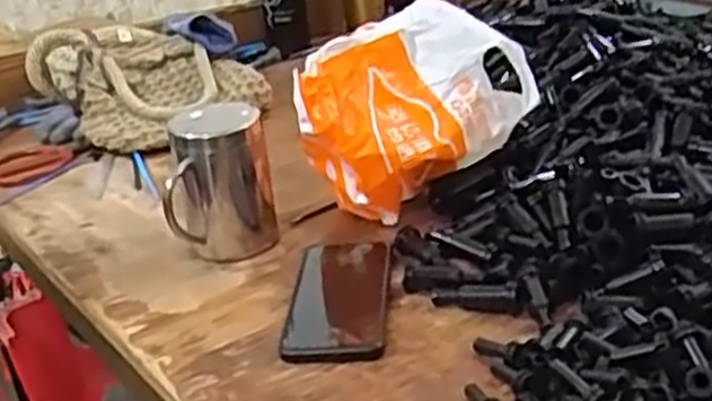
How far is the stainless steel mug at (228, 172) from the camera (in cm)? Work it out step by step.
Opposite edges: (221, 101), (221, 263)
Actual span ≈ 14.2 cm
Span in the image = 263 − 101 = 162 px
Focal length ≈ 900 px
Distance from the camera = focal length × actual span / span in the image = 900 × 14.2 / 162 = 78.9 cm
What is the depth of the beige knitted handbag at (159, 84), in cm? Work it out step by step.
Opposite edges: (38, 92), (266, 78)
Actual span ≈ 27.8 cm
Span in the image = √((266 − 38)² + (92 − 78)²) = 228 px
Distance from the camera = focal length × actual span / span in the image = 900 × 27.8 / 228 = 109.7 cm
